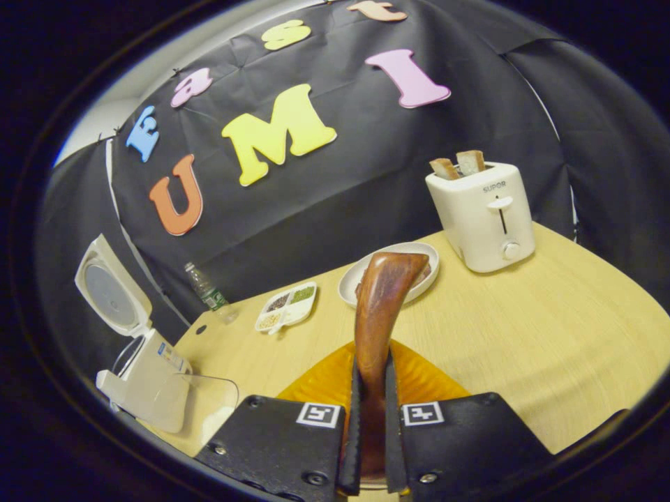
Give me the range from the camera to the point at column 258, row 410. In cm, please. Answer in a sentence.
The image puts the point at column 258, row 410 at a depth of 6.1 cm.
Give me the range from the camera to the point at column 493, row 323. In cm, please. Answer in a sentence.
The image puts the point at column 493, row 323 at a depth of 20.5 cm.
Give me the range from the camera to the point at column 318, row 210. In cm, please. Answer in a sentence.
The image puts the point at column 318, row 210 at a depth of 66.8 cm.
Give me the range from the camera to the point at column 243, row 203. In cm, please. Answer in a sentence.
The image puts the point at column 243, row 203 at a depth of 70.7 cm.
Give me the range from the camera to the point at column 241, row 114. In cm, please. Answer in a sentence.
The image puts the point at column 241, row 114 at a depth of 60.9 cm.
Give me the range from the camera to the point at column 259, row 182. In cm, please. Answer in a sentence.
The image puts the point at column 259, row 182 at a depth of 67.7 cm.
How far from the camera would you say the point at column 336, row 201 is? In cm, please. Answer in a sentence.
The distance from the camera to the point at column 336, row 201 comes out to 65.0 cm.
